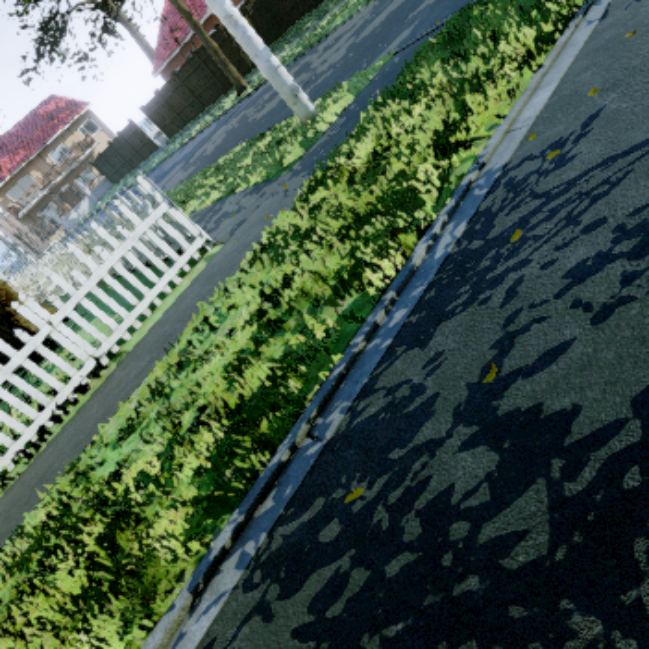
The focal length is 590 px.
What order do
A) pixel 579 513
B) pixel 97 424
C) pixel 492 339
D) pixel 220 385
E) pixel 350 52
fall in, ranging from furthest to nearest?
pixel 350 52, pixel 97 424, pixel 220 385, pixel 492 339, pixel 579 513

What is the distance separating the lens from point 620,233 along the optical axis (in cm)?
247

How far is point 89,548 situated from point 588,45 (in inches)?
187

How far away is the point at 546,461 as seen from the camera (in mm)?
1916

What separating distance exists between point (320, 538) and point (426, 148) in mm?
3419

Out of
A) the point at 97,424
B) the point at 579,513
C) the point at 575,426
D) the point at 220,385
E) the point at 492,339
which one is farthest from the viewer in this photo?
the point at 97,424

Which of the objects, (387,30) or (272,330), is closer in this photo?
(272,330)

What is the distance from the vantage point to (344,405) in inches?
120

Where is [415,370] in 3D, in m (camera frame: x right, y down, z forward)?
(0.44, 0.23, 2.83)

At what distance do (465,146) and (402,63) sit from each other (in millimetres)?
4169

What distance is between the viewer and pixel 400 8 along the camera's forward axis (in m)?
11.9

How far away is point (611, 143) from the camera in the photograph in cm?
303

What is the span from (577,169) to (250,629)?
2721 millimetres

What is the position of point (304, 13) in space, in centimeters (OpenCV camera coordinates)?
(-90, -1513, 2978)

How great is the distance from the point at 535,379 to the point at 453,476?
0.48 meters

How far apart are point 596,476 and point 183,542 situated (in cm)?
222

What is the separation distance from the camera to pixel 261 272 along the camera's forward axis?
5.42 metres

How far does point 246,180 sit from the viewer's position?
8.94 meters

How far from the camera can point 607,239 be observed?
8.22 ft

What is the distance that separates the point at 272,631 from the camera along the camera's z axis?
7.41 ft

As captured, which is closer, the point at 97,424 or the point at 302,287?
the point at 302,287

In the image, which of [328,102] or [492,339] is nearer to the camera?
[492,339]

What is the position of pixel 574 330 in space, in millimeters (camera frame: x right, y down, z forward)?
(982, 25, 2259)
